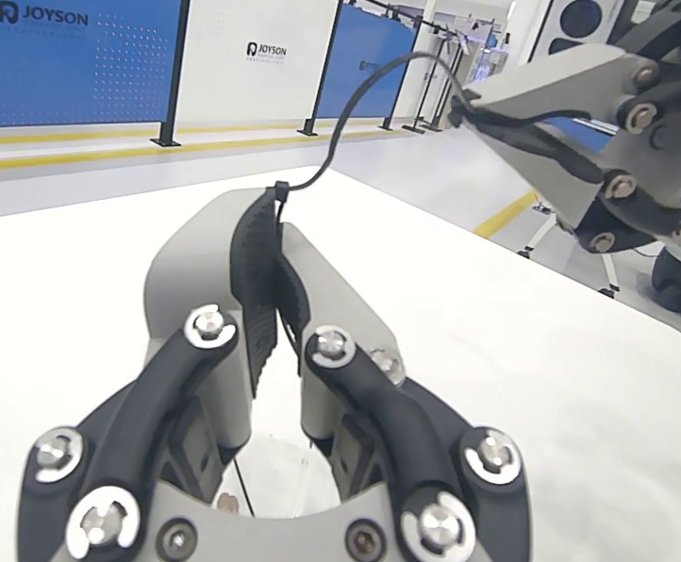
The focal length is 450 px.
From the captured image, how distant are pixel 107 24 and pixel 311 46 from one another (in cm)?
163.8

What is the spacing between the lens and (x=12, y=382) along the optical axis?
0.837 ft

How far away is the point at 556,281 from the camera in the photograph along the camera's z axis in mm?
606

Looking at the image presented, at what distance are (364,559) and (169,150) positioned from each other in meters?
2.659

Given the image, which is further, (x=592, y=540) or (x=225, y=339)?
(x=592, y=540)

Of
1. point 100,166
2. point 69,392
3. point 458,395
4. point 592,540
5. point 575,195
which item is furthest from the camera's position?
point 100,166

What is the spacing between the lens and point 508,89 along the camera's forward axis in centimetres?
13.4

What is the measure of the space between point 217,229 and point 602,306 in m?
0.580

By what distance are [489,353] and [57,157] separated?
216.2 centimetres

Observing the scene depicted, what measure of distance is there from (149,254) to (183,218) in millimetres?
86

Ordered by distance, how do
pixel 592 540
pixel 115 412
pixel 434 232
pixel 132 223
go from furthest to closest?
pixel 434 232
pixel 132 223
pixel 592 540
pixel 115 412

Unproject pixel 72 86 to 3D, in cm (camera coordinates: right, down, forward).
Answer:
(-120.8, -87.7, 178.9)

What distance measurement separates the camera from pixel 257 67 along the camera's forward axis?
9.164 feet

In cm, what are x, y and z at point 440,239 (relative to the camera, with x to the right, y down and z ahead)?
(13.2, -5.6, 63.0)

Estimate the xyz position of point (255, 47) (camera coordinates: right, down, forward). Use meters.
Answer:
(-0.528, -1.492, 2.690)

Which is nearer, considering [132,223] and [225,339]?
[225,339]

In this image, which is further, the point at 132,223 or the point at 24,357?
the point at 132,223

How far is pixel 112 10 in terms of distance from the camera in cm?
177.3

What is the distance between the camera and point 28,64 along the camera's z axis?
5.218 ft

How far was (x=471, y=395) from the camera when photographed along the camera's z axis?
1.257 ft

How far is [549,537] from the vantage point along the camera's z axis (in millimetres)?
295

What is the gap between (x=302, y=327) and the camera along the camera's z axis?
0.325 ft

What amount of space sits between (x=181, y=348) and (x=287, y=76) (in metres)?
3.306
